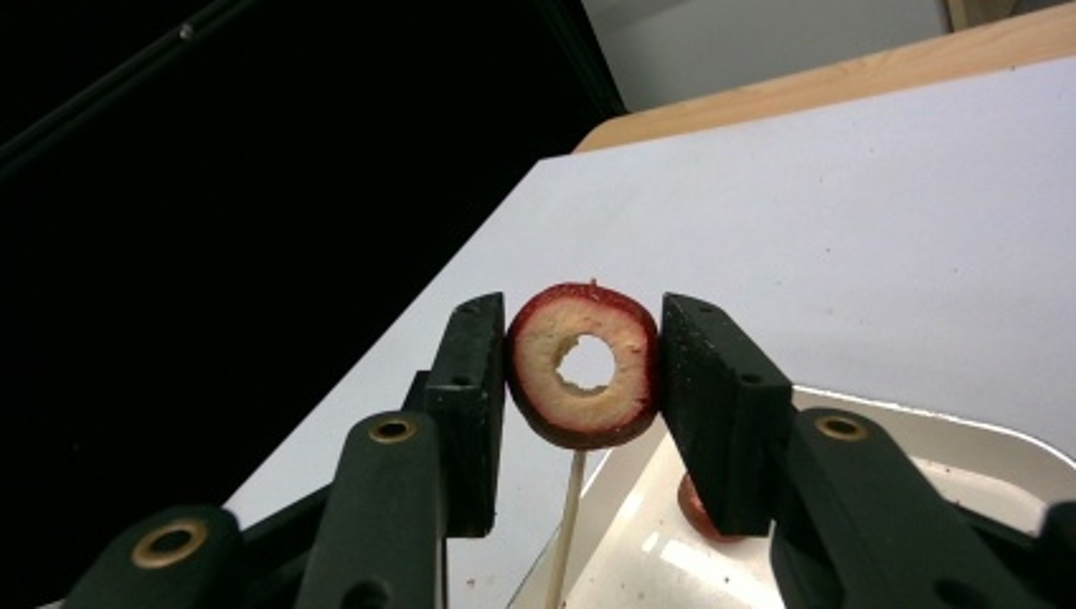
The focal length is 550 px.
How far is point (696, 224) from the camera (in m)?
0.348
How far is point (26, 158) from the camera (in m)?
0.926
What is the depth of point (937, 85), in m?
0.307
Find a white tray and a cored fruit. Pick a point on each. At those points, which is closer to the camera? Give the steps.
White tray: at (643, 564), depth ≈ 20.7 cm
Cored fruit: at (592, 417), depth ≈ 8.3 cm
Comparison: 8.3 < 20.7
Closer: cored fruit
